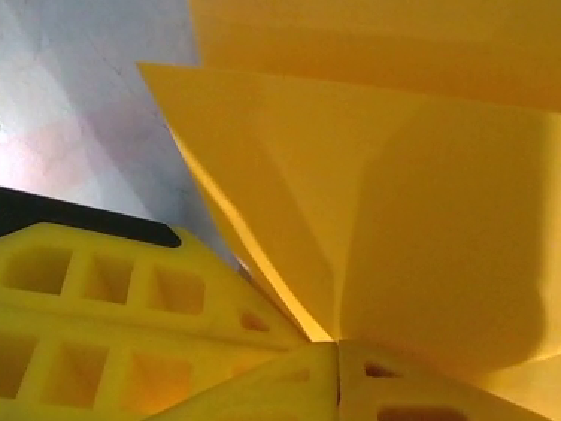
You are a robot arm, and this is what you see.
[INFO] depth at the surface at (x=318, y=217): 8.5 cm
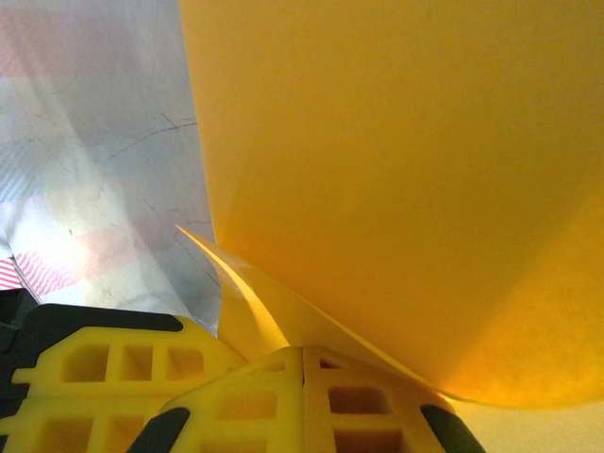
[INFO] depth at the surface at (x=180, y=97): 9.6 cm
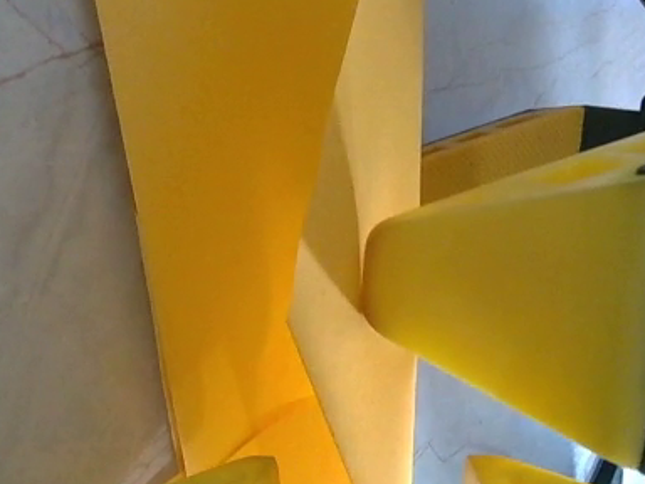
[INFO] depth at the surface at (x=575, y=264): 7.3 cm
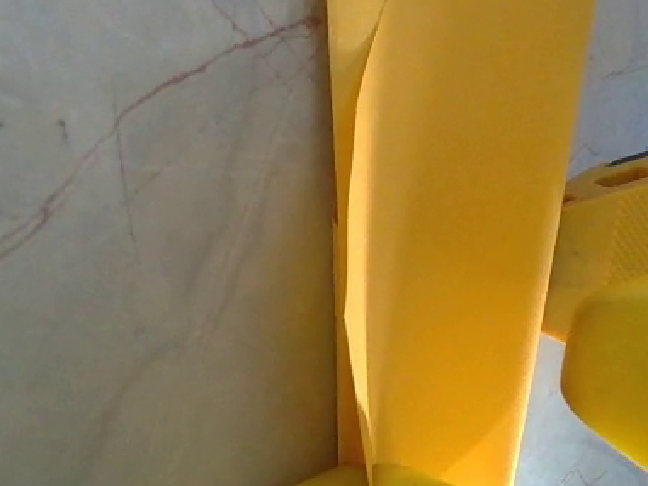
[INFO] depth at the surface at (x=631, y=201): 10.9 cm
